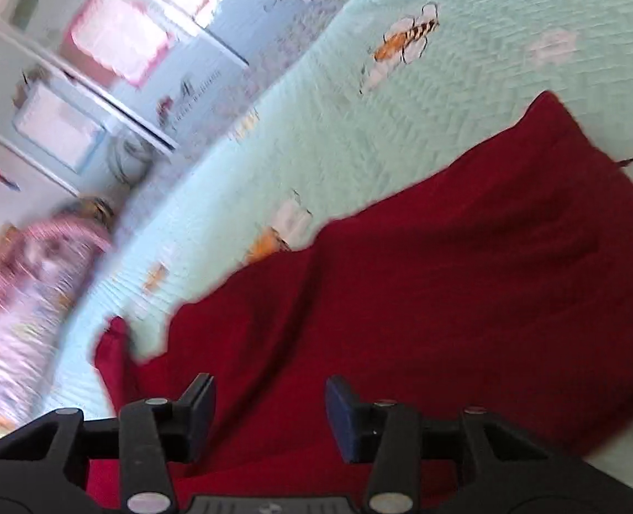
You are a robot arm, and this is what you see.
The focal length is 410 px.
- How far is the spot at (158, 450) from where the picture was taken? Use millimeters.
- Estimated at 67 millimeters.
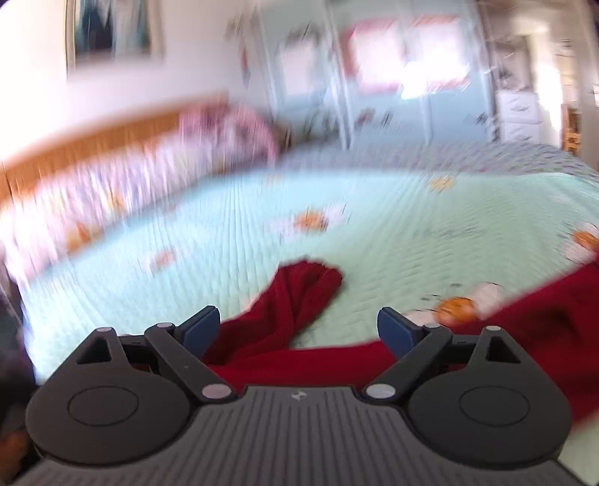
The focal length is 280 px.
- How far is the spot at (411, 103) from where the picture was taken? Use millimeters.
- Estimated at 1883 millimeters.
